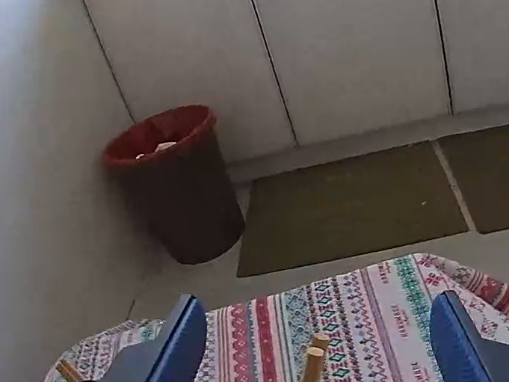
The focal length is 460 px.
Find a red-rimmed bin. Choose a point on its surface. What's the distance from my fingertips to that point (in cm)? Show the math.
Where the fingertips would meet: at (323, 316), depth ≈ 12.9 cm
Red-rimmed bin: at (179, 189), depth ≈ 92.7 cm
Ahead = object depth - fingertip depth = 92.7 - 12.9 = 79.8 cm
Right of the fingertips ≈ -29.1 cm
Down from the fingertips ≈ -3.6 cm
Distance = √(ahead² + right² + down²) = √(79.8² + (-29.1)² + (-3.6)²) = 85.0 cm
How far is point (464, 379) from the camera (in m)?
0.089
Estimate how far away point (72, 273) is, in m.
0.774
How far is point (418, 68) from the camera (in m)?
1.059
